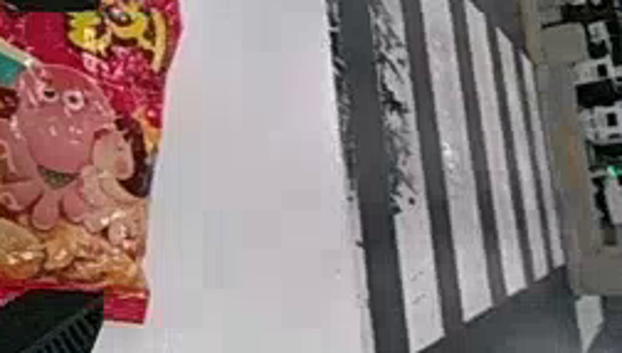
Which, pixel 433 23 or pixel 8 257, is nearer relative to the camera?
pixel 8 257

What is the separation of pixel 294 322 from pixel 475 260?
3034mm

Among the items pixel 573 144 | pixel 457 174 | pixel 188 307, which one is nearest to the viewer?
pixel 188 307

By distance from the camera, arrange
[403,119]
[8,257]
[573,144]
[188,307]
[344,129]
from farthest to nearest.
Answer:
1. [573,144]
2. [403,119]
3. [344,129]
4. [188,307]
5. [8,257]

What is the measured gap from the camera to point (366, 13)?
8.256 feet

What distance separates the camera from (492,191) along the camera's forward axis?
386.0 cm

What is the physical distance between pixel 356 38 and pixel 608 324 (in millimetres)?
7436

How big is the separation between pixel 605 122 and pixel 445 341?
6.776 meters

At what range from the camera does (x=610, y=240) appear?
338.79 inches

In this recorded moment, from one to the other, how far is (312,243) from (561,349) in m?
5.276

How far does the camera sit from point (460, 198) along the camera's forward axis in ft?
10.660

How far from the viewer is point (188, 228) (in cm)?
38.6

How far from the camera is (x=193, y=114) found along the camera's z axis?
1.329 ft

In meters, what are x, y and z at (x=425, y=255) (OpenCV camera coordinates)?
(0.565, 0.388, 2.688)

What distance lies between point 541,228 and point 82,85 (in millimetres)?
5323

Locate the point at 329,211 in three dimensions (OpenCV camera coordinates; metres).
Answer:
(0.018, 0.034, 0.548)

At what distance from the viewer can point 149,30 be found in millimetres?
321

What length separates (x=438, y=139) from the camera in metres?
3.071

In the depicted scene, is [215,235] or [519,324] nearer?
[215,235]

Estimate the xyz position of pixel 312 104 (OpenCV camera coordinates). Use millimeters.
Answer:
(1, -74, 548)

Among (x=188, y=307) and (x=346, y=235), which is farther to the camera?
(x=346, y=235)

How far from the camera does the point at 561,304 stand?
5341 millimetres

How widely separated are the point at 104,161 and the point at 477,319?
321.3 centimetres
